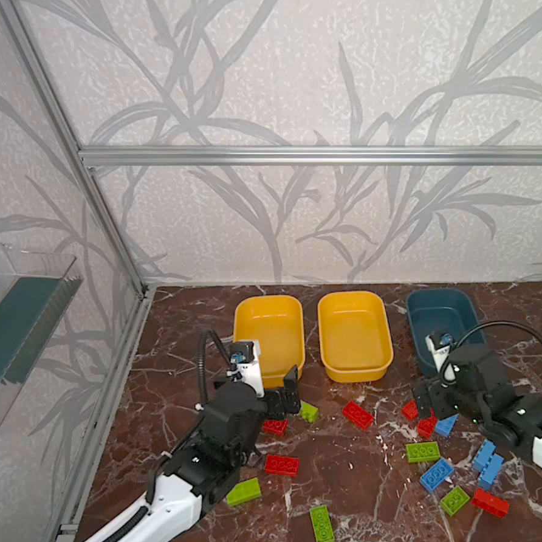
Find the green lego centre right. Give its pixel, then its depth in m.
(417, 453), 0.909 m
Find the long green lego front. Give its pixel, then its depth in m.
(322, 524), 0.818 m
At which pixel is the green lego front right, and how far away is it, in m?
(457, 499), 0.851 m
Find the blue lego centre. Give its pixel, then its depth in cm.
(437, 474), 88.3 cm
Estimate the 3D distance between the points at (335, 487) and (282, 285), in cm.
58.9
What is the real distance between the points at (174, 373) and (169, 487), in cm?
53.3
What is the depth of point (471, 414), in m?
0.66
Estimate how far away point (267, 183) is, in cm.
103.8
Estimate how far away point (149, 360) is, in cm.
108.4
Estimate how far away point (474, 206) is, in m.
1.09
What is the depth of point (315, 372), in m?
1.05
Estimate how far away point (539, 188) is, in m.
1.05
